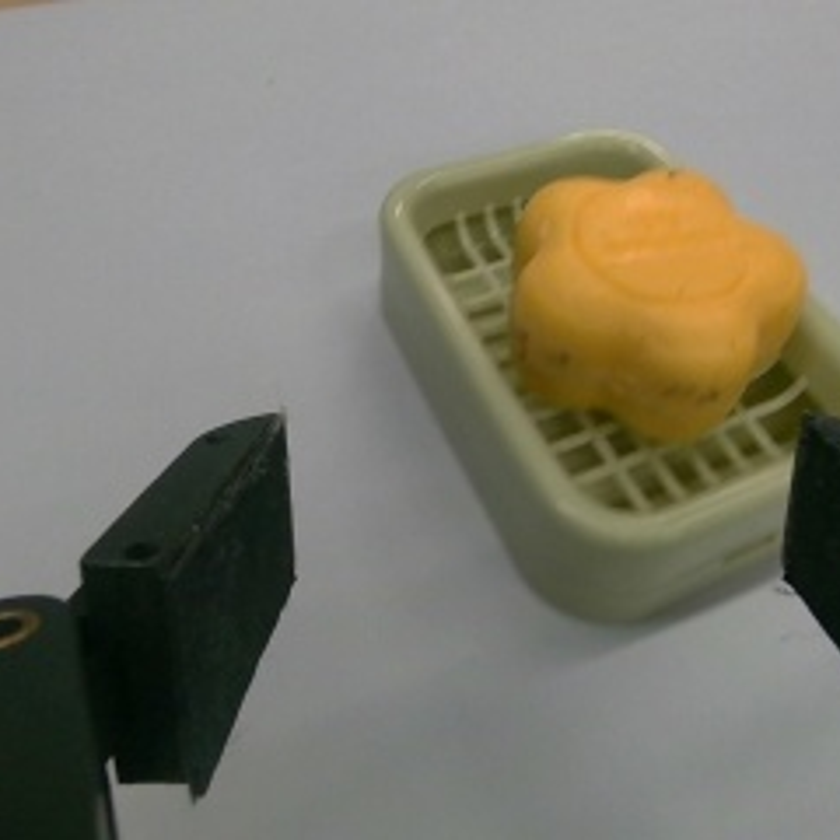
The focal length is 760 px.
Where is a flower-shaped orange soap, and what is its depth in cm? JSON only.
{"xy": [656, 302], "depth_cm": 14.8}
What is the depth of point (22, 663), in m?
0.060
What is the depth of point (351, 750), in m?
0.146
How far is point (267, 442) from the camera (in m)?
0.090
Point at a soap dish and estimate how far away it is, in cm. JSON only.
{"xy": [631, 519], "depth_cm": 14.3}
